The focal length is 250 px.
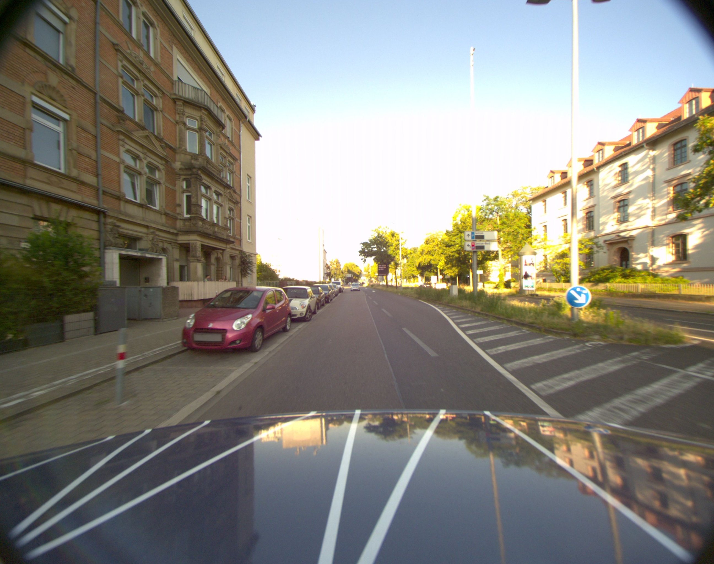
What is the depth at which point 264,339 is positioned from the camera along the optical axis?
6217mm

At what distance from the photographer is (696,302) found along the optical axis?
1508cm

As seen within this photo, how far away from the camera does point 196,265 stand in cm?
1396

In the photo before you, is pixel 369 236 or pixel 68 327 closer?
pixel 68 327

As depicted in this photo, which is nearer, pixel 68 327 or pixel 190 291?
pixel 68 327

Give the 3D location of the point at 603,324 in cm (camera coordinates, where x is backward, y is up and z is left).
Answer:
(-675, -108, -660)

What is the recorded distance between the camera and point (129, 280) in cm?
1198

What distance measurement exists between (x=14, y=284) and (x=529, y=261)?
104 feet

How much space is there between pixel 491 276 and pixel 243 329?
2203 inches

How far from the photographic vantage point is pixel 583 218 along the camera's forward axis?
29249 mm

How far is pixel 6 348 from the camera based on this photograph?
16.4 feet

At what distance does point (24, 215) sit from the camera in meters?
7.71

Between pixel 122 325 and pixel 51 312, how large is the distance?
6.32 ft

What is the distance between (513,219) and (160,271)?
31751 mm

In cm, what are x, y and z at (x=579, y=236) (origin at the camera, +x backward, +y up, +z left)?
(-2511, 480, -2210)

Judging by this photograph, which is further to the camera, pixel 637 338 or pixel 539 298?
pixel 539 298

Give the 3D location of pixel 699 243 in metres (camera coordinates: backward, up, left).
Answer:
(-19.23, 3.15, -26.16)

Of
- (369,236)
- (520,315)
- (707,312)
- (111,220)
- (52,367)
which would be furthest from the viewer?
(369,236)

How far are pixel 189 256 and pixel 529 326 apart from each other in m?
17.6

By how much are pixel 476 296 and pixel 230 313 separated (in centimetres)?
986

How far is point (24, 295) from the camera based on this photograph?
5310 millimetres

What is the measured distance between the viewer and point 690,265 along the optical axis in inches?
776

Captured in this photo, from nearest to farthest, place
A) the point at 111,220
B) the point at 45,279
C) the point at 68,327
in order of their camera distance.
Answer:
the point at 45,279
the point at 68,327
the point at 111,220
